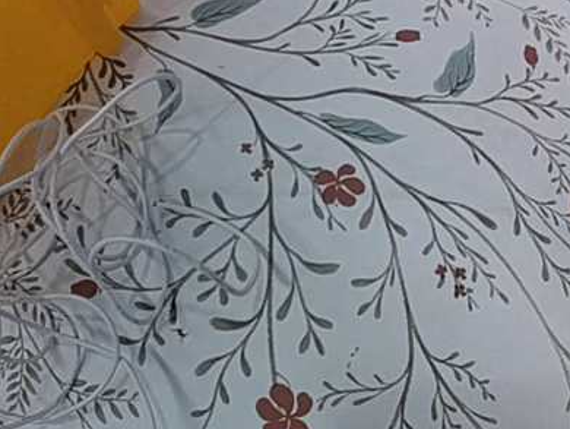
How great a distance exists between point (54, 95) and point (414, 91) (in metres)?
0.14

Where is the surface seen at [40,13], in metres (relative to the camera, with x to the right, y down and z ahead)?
(-0.082, -0.069, 0.145)

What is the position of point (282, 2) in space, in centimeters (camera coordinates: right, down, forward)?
(-0.1, -8.6, 19.1)

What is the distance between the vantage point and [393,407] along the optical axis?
0.464ft

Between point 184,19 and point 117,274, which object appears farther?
point 184,19

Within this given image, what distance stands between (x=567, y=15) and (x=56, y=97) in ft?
0.71

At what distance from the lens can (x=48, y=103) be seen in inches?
7.15

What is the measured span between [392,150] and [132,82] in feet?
0.34

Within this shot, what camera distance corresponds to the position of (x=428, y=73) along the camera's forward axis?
175 mm

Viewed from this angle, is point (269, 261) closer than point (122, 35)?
Yes

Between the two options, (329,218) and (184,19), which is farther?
(184,19)

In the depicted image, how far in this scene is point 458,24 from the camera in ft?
0.60

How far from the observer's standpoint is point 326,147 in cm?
16.9

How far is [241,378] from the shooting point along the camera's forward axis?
0.485 feet

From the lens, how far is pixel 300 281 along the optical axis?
0.511 feet

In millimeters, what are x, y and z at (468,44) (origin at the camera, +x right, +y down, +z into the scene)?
(71, -67, 178)

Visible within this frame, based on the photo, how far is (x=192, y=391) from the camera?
0.485 ft

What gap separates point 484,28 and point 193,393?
17.3 centimetres

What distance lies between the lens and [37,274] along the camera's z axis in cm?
16.4

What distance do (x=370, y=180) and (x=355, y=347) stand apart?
0.180 feet

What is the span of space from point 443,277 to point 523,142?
0.194 ft
